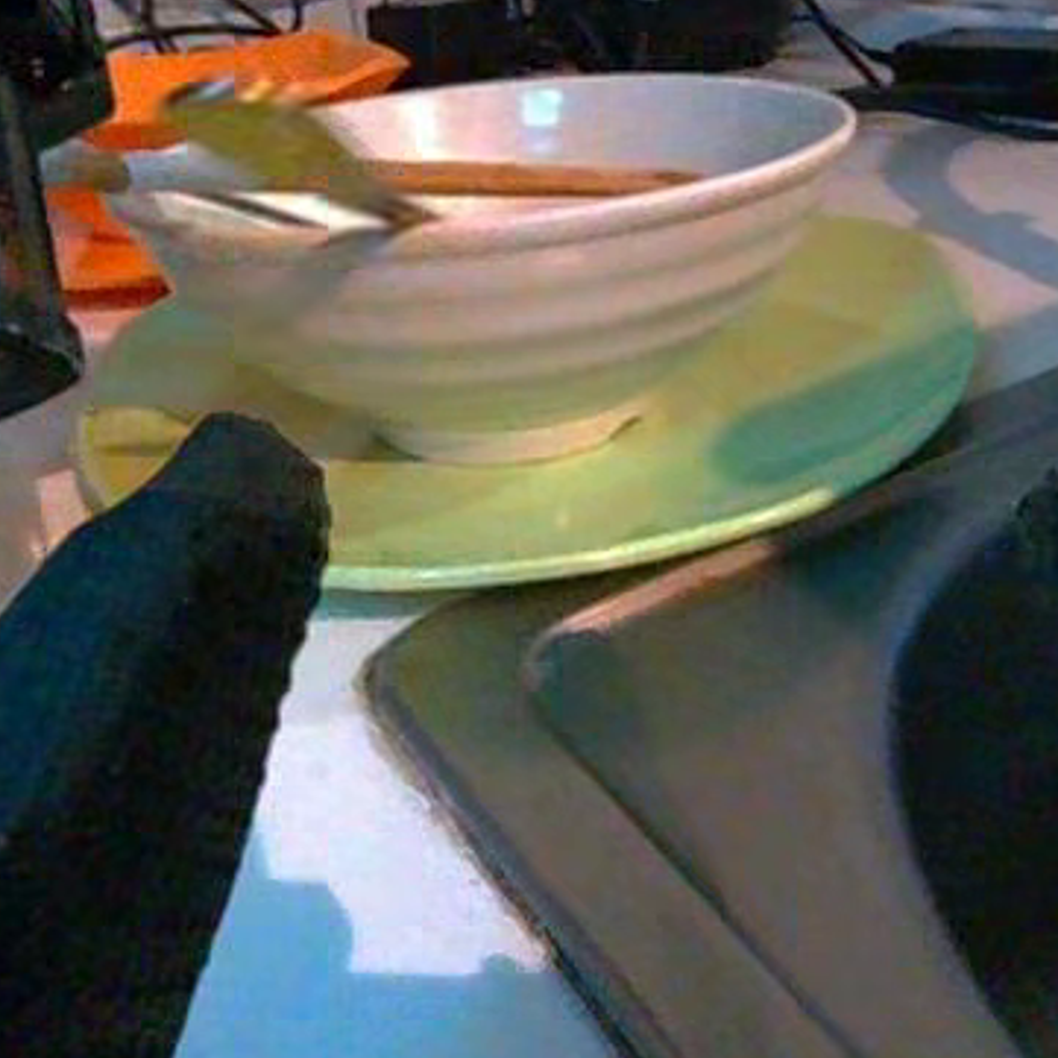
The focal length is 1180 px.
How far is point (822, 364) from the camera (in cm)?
28.3
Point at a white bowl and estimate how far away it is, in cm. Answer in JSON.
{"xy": [508, 329], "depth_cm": 20.5}
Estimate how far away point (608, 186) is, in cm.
27.9
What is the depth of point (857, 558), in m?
0.231
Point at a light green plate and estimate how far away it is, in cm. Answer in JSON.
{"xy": [848, 364], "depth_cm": 28.0}
